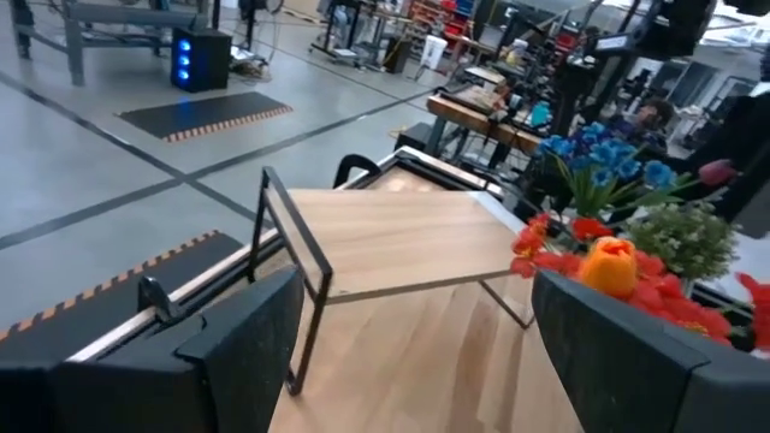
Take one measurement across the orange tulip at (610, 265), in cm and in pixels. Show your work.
Actual size ~ 3.2 cm
Opposite edges: (588, 255), (636, 276)
Apparent size = sqrt((636 - 588)**2 + (276 - 255)**2) = 52 px
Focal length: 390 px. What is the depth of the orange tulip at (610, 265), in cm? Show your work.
Depth = focal length * actual size / apparent size = 390 * 3.2 / 52 = 24.0 cm
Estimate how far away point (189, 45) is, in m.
3.214
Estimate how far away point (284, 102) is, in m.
3.887
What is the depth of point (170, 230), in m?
1.917
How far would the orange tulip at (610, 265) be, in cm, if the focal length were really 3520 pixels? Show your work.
Depth = focal length * actual size / apparent size = 3520 * 3.2 / 52 = 216.6 cm
